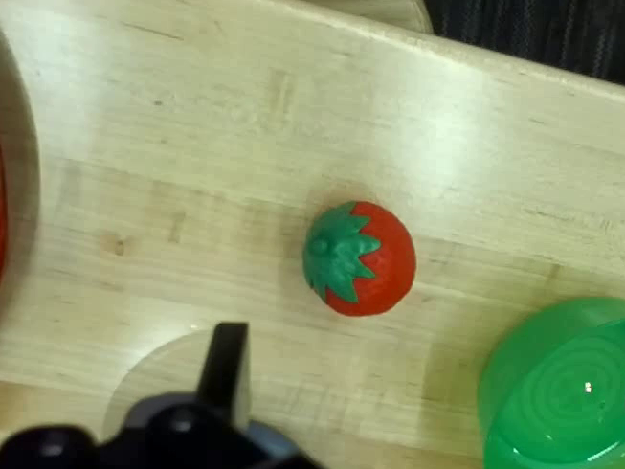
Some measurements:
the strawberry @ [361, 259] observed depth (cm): 25.3
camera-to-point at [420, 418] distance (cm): 32.5
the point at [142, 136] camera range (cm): 27.5
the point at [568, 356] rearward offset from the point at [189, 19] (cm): 5.3
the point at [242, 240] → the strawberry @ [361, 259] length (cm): 6.0
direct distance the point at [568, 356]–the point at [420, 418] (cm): 7.3
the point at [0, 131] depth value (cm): 27.0
